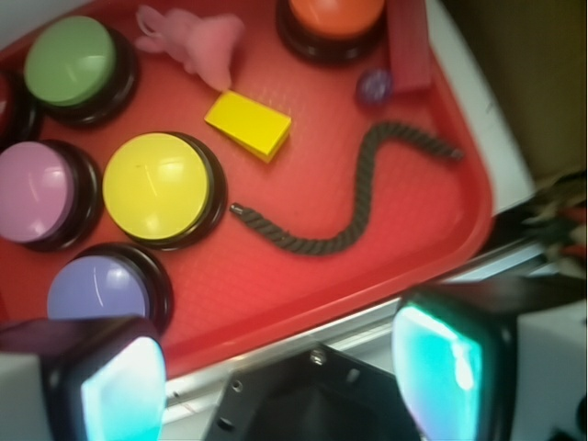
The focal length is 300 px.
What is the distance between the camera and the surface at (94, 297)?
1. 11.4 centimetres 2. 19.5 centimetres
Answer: 2
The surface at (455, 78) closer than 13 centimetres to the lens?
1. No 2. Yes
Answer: 1
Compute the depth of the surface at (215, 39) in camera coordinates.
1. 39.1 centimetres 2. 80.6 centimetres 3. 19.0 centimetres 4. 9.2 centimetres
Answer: 3
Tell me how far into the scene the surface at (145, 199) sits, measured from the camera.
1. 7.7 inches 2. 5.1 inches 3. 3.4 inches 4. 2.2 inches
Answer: 1
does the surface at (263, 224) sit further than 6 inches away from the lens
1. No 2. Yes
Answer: 2
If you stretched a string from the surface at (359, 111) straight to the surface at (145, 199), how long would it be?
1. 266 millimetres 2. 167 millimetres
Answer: 2
